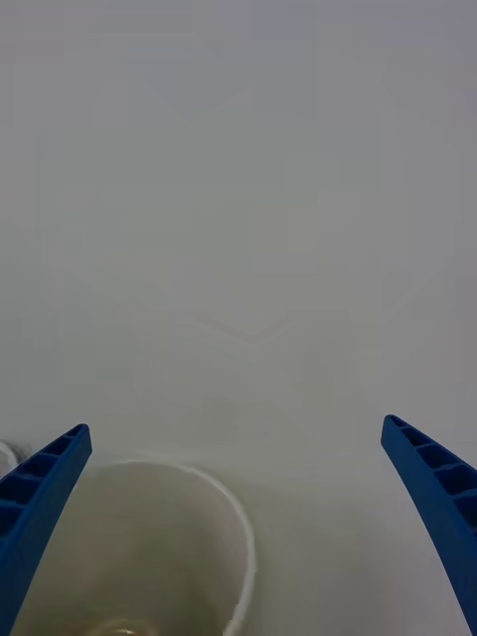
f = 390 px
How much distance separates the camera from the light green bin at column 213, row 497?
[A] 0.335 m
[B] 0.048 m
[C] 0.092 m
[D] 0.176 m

[A]

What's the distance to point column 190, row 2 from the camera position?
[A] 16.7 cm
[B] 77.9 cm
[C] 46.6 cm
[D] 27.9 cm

[D]

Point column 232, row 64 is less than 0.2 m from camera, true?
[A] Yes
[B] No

[B]

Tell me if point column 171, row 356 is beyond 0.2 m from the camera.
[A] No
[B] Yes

[B]

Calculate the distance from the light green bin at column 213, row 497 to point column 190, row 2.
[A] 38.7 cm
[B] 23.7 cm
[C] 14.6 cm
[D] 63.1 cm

[A]

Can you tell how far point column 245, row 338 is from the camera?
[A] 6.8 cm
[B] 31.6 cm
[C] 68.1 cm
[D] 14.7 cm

[B]

